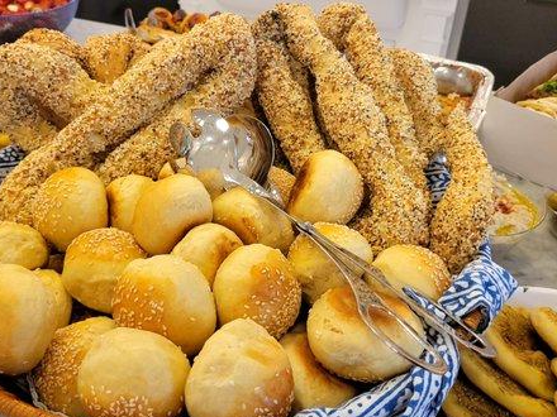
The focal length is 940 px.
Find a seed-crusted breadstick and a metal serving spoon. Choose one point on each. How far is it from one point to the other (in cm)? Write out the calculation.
Seed-crusted breadstick: at (128, 108), depth: about 72.5 cm
Metal serving spoon: at (228, 162), depth: about 71.0 cm
Gap in the image plane: about 8.8 cm
Depth gap = 72.5 - 71.0 = 1.5 cm
Distance = sqrt(gap in the image plane^2 + depth gap^2) = sqrt(8.8^2 + 1.5^2) = 8.9 cm
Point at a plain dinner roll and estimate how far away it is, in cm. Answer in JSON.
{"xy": [357, 338], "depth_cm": 57.5}
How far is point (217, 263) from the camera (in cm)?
62.6
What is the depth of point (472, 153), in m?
0.746
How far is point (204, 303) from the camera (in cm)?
59.8
